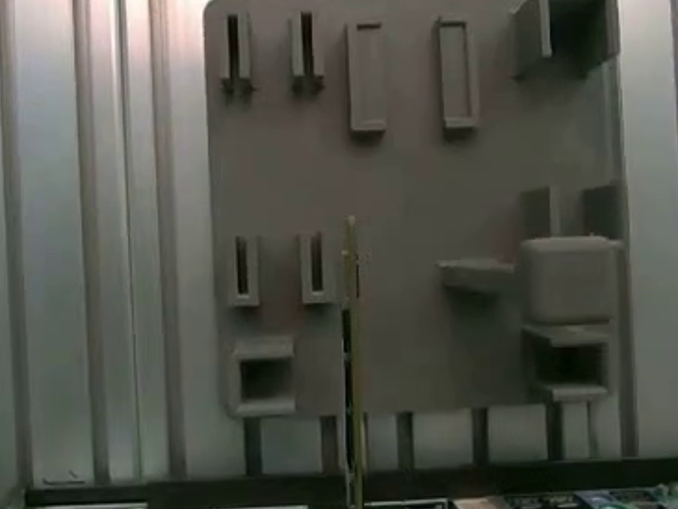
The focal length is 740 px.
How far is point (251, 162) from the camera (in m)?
0.379
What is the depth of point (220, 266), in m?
0.379
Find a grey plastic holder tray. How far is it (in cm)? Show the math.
Location: (437, 116)
Opposite edges: (213, 208), (620, 195)
Span in the image = sqrt((620 - 213)^2 + (208 - 195)^2) = 407 px
Physical span: about 20.1 cm
Depth = focal length * physical span / span in the image = 740 * 20.1 / 407 = 36.5 cm
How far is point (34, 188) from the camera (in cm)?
38.2
